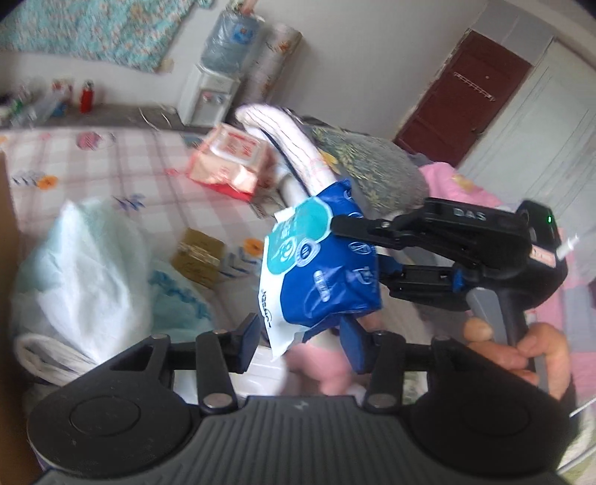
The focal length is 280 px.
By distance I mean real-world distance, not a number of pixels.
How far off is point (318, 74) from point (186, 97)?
1.000 meters

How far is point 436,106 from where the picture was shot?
2283mm

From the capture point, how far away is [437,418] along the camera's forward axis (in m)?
0.051

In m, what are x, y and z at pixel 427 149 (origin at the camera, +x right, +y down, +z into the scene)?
(1.232, -1.025, 2.464)

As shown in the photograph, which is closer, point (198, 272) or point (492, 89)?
point (198, 272)

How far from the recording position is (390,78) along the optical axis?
2.104 m

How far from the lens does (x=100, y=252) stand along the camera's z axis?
0.150m

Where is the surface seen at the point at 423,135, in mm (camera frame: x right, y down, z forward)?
(1213, -1183, 2461)

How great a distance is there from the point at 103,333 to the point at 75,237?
7.3cm

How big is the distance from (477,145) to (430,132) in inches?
20.45

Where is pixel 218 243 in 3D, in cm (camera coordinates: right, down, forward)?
(-9.9, -1.2, 32.2)

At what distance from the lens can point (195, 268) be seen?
281 mm

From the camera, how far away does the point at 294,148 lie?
20.03 inches

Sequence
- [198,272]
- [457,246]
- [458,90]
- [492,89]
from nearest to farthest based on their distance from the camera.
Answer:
[457,246] → [198,272] → [492,89] → [458,90]

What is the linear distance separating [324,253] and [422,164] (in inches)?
42.70

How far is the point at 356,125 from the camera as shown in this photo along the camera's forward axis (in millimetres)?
2419

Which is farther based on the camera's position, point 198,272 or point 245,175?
point 245,175

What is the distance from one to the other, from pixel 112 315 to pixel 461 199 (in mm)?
734

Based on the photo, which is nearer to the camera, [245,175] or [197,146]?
[245,175]

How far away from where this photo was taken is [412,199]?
26.39 inches

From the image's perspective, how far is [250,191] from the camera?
412mm

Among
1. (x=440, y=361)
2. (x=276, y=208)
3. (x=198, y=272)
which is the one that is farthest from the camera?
(x=276, y=208)

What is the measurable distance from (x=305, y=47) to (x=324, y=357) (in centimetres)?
204.0
